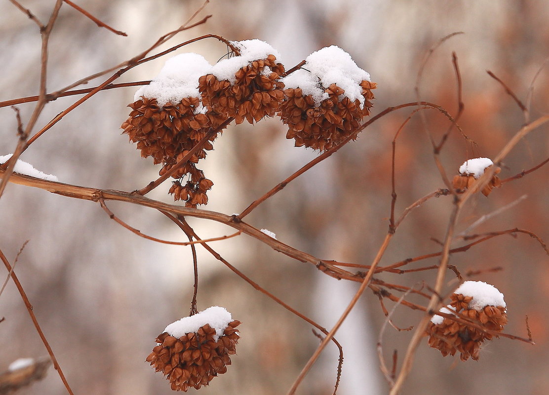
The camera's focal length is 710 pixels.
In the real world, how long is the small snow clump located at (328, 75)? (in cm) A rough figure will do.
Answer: 4
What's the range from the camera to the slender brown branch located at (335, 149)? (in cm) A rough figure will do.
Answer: 30
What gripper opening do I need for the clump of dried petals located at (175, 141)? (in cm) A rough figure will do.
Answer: 4
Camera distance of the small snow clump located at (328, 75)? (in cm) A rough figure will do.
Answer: 31
